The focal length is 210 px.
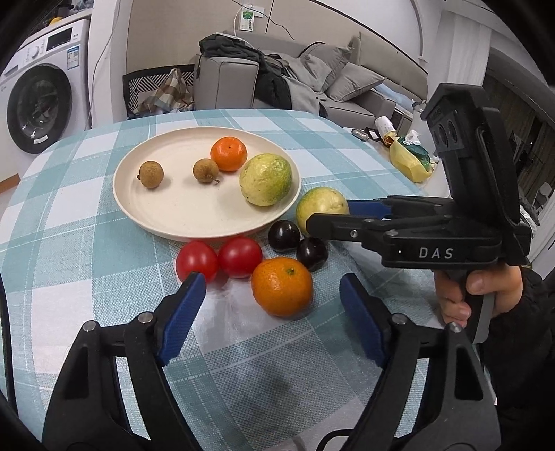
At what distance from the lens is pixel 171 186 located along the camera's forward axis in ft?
0.671

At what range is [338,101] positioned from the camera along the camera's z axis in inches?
49.09

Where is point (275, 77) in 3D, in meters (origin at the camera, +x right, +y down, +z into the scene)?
(0.023, -0.672, 0.868)

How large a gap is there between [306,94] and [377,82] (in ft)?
2.354

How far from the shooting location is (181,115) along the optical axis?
36.3cm

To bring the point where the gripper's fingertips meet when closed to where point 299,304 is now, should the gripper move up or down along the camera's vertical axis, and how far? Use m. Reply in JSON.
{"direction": "down", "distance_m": 0.019}

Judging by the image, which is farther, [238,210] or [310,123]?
[310,123]

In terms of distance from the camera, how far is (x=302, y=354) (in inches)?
4.74

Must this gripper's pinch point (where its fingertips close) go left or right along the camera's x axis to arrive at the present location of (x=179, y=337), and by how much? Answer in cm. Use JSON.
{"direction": "left", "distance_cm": 3.8}

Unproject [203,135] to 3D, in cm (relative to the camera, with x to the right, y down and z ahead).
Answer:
(-9.4, -11.3, 26.9)

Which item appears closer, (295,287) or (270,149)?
(295,287)

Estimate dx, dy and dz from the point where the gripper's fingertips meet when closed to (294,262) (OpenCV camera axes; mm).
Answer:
(15, -6, 4)

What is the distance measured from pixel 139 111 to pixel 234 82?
0.884 m

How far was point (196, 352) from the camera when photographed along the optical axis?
0.356 ft

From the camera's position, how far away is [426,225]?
11.0 cm

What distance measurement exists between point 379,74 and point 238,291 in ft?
7.957

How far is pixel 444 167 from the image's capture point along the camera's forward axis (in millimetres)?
139

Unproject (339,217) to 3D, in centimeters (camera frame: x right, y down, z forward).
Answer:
(4.8, 0.0, 14.6)

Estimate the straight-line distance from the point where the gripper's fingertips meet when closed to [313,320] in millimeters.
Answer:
51

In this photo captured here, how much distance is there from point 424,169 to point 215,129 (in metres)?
0.605

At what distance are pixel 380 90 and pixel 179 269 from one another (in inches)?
73.11

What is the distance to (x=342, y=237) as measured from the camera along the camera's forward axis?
142 millimetres

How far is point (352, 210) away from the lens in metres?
0.196

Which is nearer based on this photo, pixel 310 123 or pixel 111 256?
pixel 111 256

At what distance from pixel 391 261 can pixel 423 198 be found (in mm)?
126

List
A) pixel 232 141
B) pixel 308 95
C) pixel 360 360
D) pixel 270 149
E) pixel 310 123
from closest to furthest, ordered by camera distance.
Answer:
pixel 360 360, pixel 232 141, pixel 270 149, pixel 310 123, pixel 308 95

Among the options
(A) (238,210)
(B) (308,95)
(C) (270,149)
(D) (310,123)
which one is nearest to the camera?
(A) (238,210)
